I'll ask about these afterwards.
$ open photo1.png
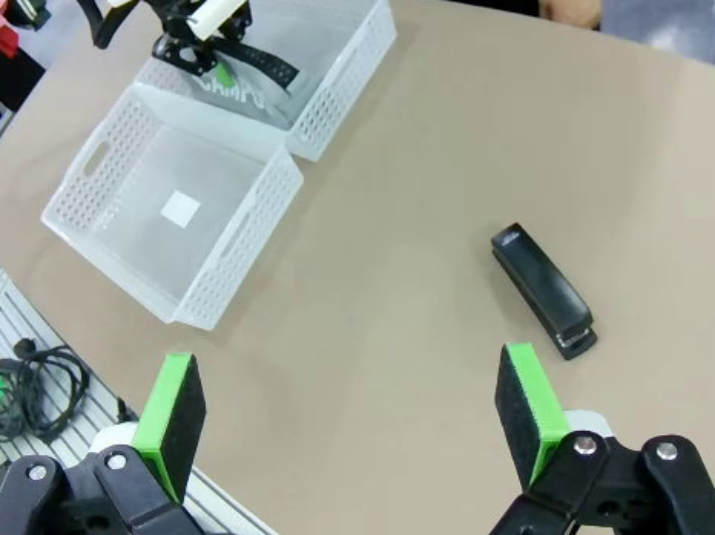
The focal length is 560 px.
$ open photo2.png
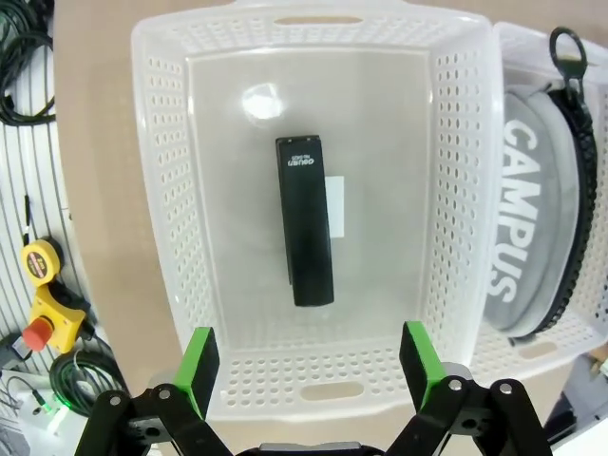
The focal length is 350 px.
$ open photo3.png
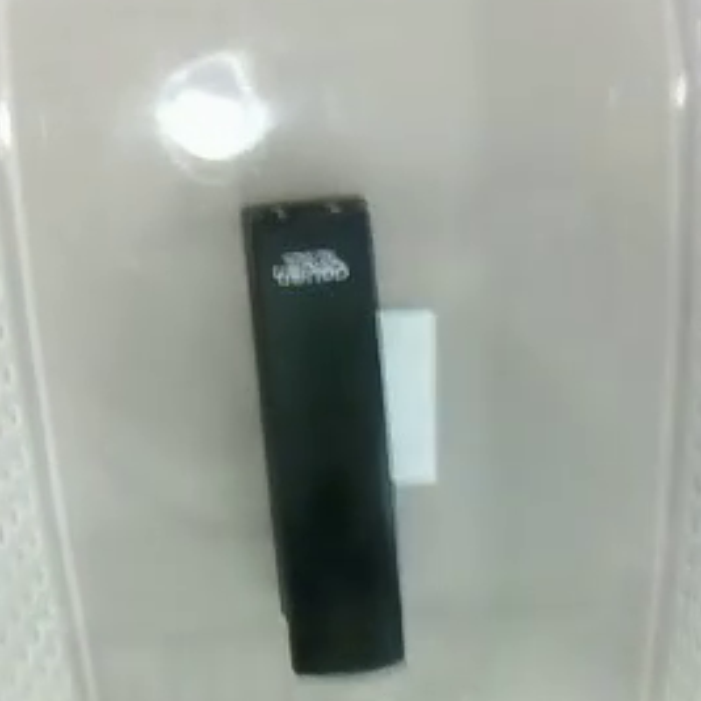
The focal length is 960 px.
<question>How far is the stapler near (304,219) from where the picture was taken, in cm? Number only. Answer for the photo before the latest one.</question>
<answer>22.4</answer>
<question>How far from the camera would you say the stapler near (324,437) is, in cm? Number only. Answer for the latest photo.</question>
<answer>21.9</answer>
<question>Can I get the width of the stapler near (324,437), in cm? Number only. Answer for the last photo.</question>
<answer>2.9</answer>
